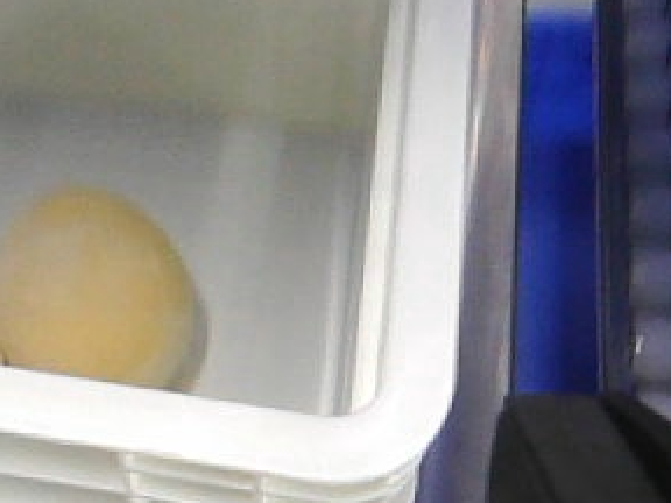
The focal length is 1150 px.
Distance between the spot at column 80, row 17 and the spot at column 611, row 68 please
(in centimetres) 26.9
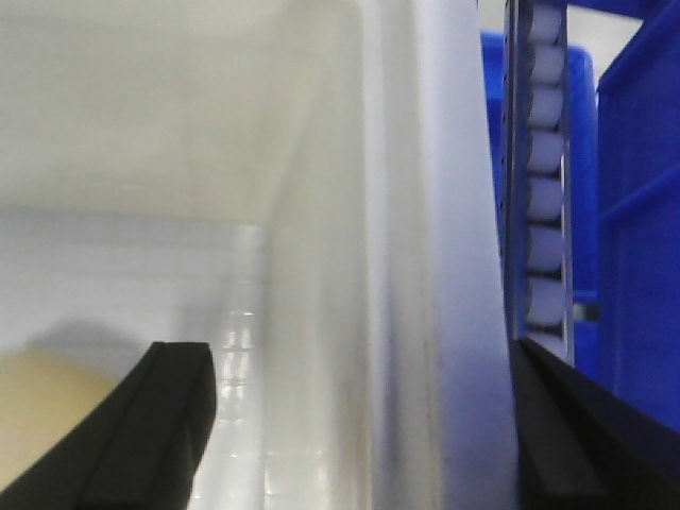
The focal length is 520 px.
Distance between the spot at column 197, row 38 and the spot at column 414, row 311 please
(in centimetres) 13.3
